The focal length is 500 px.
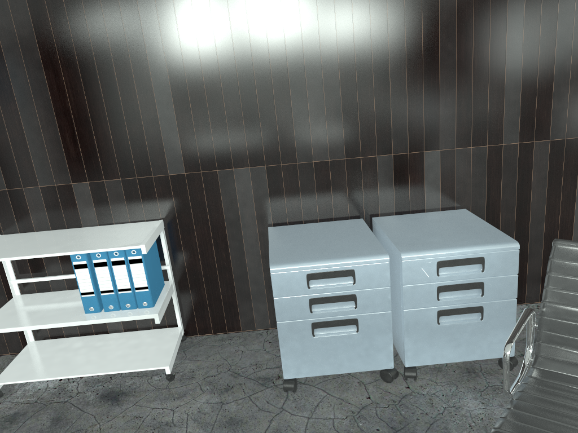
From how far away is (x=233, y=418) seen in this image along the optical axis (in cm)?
202

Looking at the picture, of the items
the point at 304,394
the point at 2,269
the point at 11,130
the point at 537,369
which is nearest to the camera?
the point at 537,369

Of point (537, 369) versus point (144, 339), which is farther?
point (144, 339)

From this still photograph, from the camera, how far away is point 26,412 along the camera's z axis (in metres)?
2.17

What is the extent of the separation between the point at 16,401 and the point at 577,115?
9.60ft

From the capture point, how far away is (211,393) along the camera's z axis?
2.18 metres

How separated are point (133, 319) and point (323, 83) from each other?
1.36 metres

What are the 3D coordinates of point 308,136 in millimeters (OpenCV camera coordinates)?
(92, -380, 2364)

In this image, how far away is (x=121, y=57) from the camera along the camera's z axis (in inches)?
87.7

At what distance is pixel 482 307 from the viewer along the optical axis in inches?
80.3

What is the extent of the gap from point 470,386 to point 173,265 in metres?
1.48

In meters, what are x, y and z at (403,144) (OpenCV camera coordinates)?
(0.55, -0.35, 2.40)

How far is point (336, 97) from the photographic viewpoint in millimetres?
2321

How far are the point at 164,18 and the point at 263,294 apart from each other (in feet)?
4.61

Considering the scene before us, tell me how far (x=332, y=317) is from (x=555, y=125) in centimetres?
144

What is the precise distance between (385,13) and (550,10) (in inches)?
29.7

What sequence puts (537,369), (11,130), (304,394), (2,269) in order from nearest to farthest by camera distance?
(537,369)
(304,394)
(11,130)
(2,269)

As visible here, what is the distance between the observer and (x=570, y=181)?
2.49 m

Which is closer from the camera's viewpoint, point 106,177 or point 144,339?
point 106,177

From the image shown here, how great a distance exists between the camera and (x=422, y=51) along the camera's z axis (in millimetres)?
2285

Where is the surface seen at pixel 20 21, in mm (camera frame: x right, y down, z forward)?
(-1163, -845, 2169)

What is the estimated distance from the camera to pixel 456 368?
2.20 metres

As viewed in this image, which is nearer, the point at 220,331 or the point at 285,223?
the point at 285,223
